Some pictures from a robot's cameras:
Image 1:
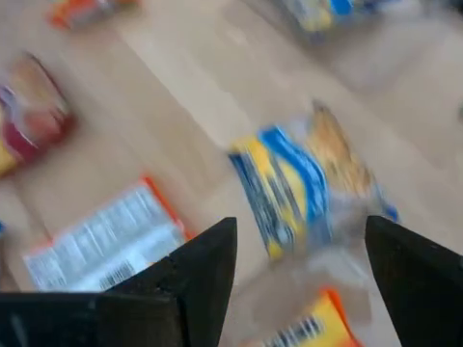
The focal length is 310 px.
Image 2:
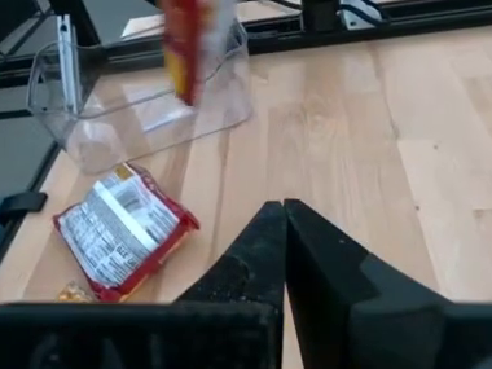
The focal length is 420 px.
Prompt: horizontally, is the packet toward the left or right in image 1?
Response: right

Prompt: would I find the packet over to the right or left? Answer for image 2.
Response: left

